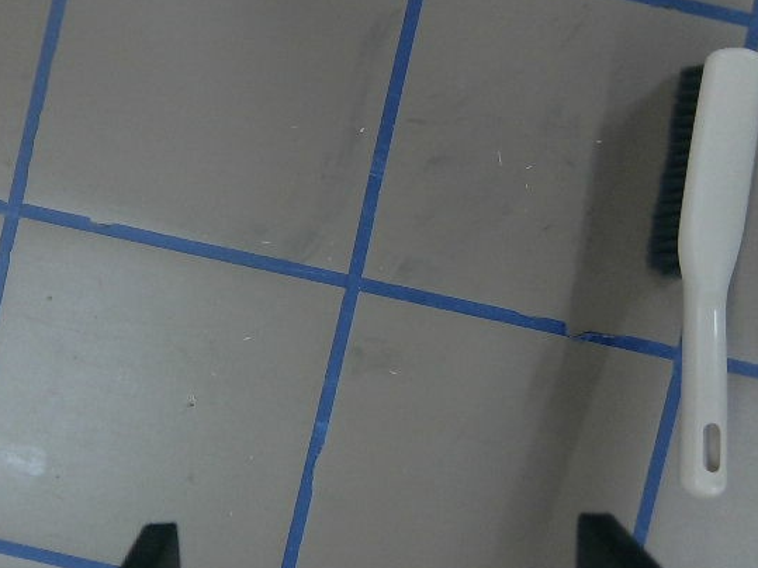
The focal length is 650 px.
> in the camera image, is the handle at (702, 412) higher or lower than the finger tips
higher
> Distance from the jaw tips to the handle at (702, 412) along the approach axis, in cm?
21.9
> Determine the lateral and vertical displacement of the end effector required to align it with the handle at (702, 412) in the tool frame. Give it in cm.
right by 20.6, then down by 3.1
